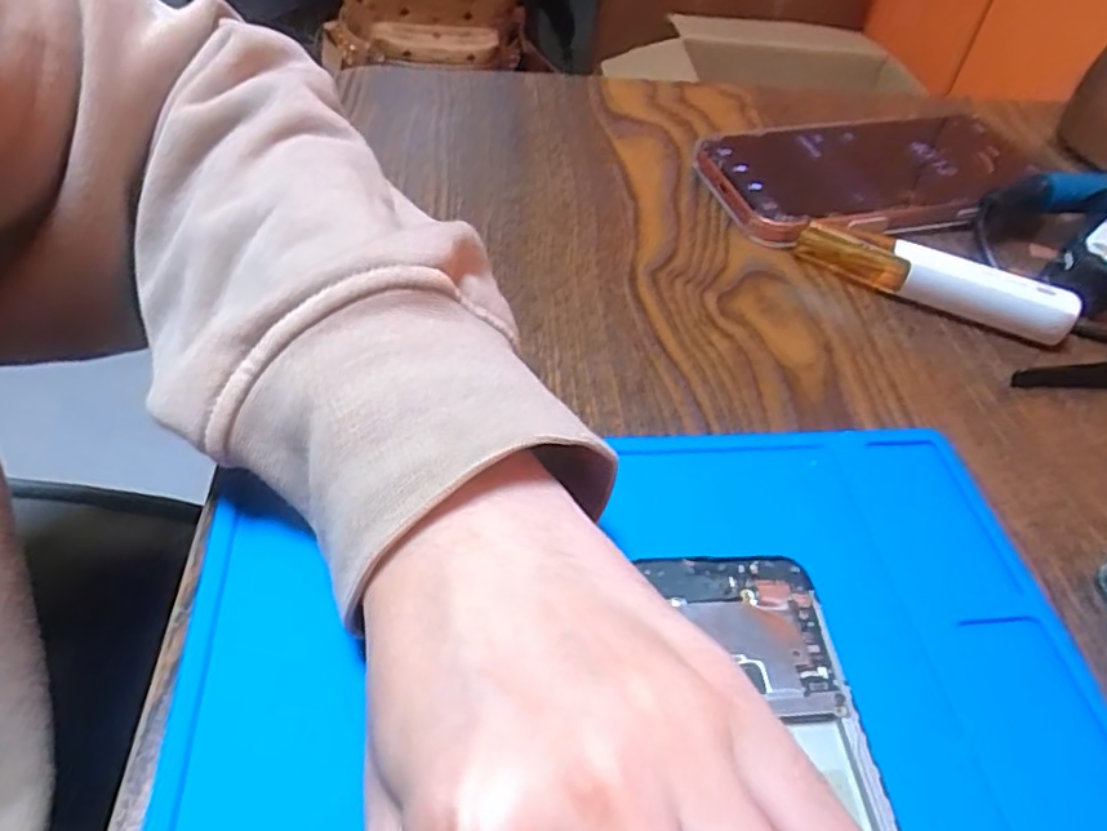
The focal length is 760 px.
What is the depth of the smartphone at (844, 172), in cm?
36.3
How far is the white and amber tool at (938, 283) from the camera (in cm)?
30.2
